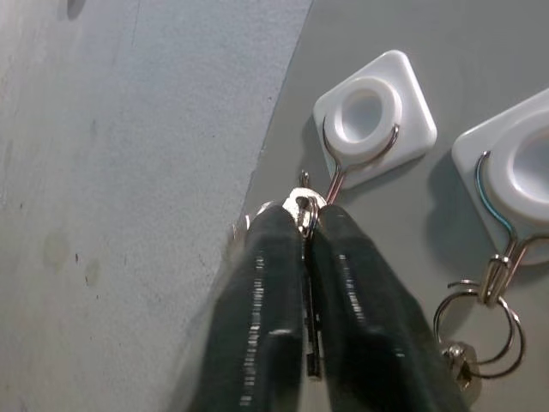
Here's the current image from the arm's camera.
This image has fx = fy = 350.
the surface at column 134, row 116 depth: 0.283 metres
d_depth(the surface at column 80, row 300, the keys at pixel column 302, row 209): 0.186 metres
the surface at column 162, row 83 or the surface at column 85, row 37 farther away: the surface at column 85, row 37
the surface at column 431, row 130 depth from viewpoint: 0.113 metres
